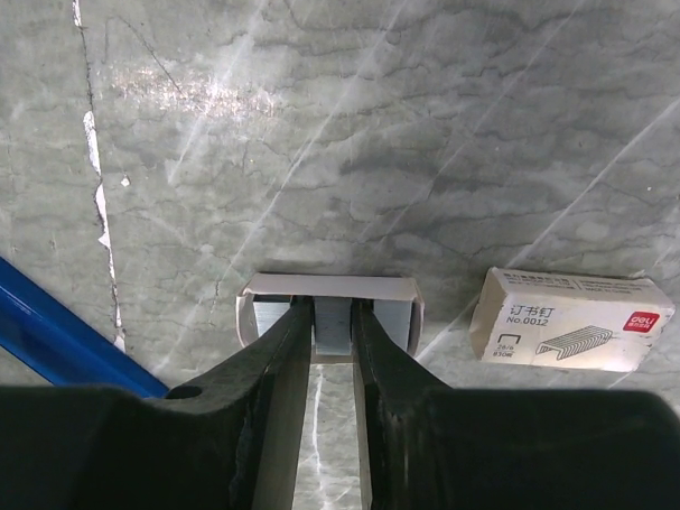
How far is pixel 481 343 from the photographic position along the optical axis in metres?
0.148

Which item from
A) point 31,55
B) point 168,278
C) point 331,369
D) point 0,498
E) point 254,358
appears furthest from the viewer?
point 331,369

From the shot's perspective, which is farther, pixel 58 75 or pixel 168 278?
pixel 168 278

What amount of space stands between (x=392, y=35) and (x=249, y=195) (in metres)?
0.060

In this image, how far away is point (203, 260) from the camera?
0.488 ft

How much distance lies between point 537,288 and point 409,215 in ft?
0.147

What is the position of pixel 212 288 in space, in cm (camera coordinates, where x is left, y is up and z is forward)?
(4.5, -1.2, 15.5)

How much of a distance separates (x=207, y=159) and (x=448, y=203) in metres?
0.072

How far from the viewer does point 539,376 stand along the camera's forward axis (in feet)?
0.569

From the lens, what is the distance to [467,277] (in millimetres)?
148

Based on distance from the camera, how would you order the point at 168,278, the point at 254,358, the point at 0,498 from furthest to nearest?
the point at 168,278 > the point at 254,358 > the point at 0,498

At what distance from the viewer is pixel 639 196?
129mm

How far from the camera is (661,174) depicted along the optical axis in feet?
0.410

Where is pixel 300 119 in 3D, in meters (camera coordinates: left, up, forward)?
(0.011, 0.037, 0.121)

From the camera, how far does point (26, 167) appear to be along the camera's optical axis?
132mm

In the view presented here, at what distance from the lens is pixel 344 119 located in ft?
0.395

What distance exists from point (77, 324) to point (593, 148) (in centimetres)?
18.3

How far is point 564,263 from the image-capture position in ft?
0.472

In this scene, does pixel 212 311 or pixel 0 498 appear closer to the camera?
pixel 0 498

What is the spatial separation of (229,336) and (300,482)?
10.4cm

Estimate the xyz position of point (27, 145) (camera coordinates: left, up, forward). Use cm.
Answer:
(9.1, 3.2, 12.8)

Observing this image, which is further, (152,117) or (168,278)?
(168,278)

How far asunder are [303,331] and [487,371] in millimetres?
93
